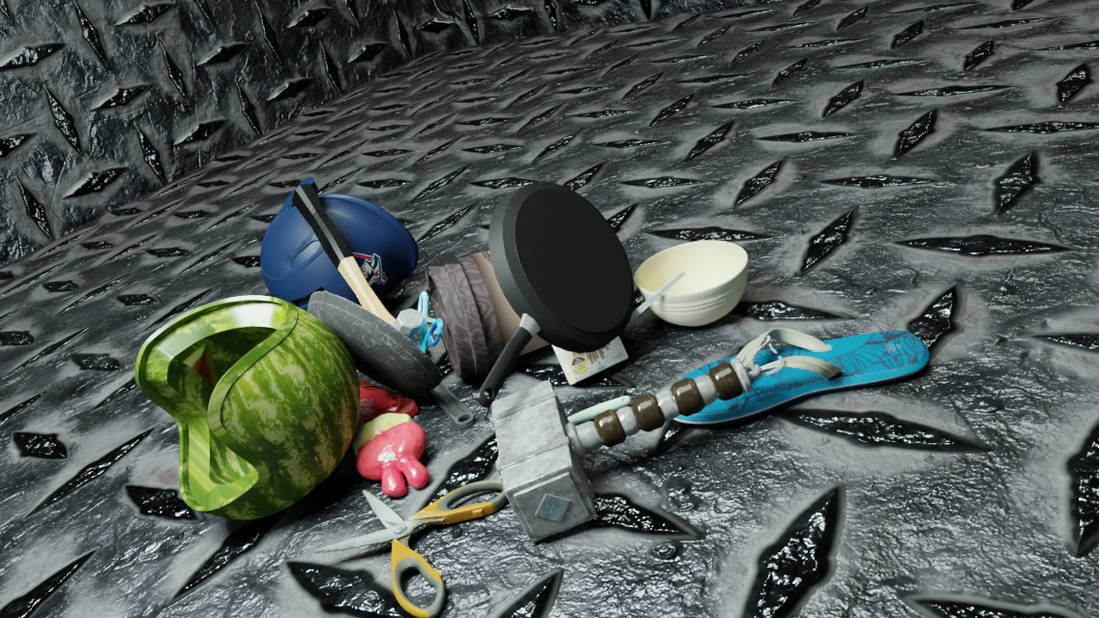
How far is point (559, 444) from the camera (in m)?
0.906
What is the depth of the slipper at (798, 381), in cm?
100.3
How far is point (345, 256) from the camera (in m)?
1.290
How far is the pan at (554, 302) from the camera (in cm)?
105.9
